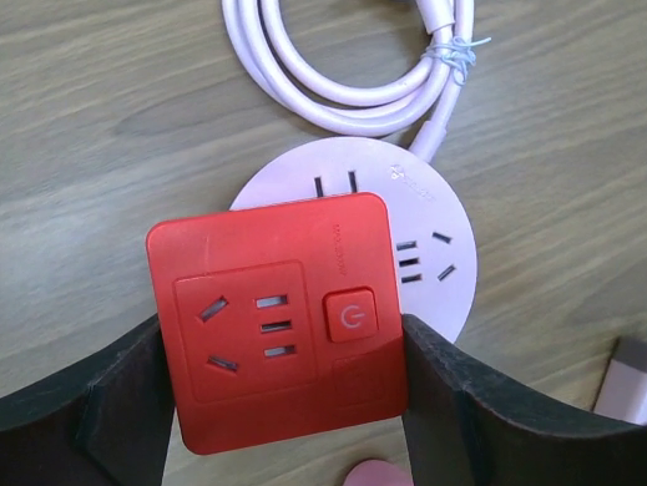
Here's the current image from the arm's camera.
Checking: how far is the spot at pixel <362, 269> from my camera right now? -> approximately 122 millimeters
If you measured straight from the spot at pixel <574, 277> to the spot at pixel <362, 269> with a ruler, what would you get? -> approximately 154 millimeters
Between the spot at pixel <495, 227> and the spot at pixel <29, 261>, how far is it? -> approximately 197 millimeters
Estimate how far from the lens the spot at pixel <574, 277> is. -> approximately 232 millimeters
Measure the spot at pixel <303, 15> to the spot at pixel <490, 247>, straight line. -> approximately 128 millimeters
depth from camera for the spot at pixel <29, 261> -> approximately 186 millimeters
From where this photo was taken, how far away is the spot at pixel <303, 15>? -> approximately 201 millimeters
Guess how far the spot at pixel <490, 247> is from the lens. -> approximately 223 millimeters
